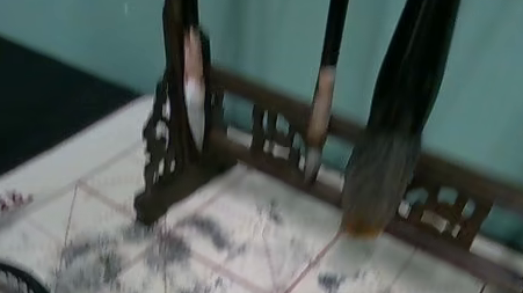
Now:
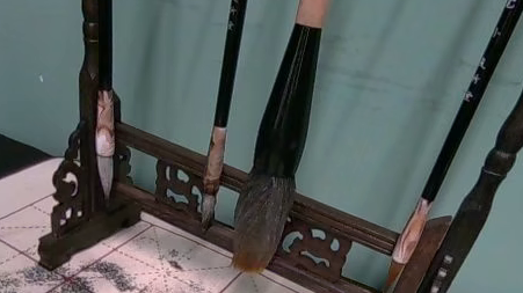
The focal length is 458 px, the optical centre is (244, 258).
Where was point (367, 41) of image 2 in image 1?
out of view
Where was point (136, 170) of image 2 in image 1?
[229, 110]
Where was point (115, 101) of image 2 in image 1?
[203, 40]
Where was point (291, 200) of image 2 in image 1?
[417, 159]
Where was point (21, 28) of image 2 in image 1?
out of view
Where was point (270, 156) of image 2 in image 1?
[393, 109]
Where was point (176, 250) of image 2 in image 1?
[276, 200]
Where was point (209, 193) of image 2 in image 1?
[314, 146]
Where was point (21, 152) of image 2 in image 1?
[113, 92]
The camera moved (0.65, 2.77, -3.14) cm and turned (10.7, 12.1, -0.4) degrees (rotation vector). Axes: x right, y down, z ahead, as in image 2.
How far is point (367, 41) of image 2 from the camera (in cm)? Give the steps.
Match in image 1: out of view, so can't triangulate
Estimated depth ~ 31.0 cm
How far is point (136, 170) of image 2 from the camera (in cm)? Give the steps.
Match in image 1: (229, 110)
Lens distortion: small
With the camera's turn undone = (229, 110) rotated by (-10.7, -12.1, 0.4) degrees = (133, 197)
Shift in y = 197 - 170 = 27 px
Pixels from centre = 197 - 258 = -61 px
Depth = (focal length * move down - pixels from centre * move ahead) / shift = (458 * 2.77 - (-61) * (-3.14)) / 27 = (1268.66 - 191.54) / 27 = 1077.12 / 27 = 39.9 cm
